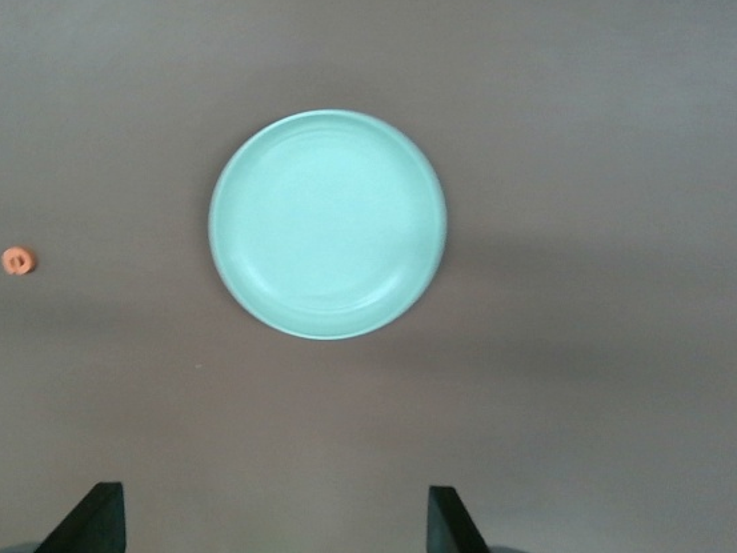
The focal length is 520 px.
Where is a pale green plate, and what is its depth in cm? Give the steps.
Position in the image: (328, 225)
Edge pixels: (221, 278), (433, 172)
Size in the image = √((433 - 221)² + (278 - 172)²) = 237 px
Actual size ≈ 20.3 cm
Depth = focal length × actual size / size in the image = 520 × 20.3 / 237 = 44.5 cm
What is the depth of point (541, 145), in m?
0.437
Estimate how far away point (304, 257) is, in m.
0.471
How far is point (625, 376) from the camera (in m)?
0.511
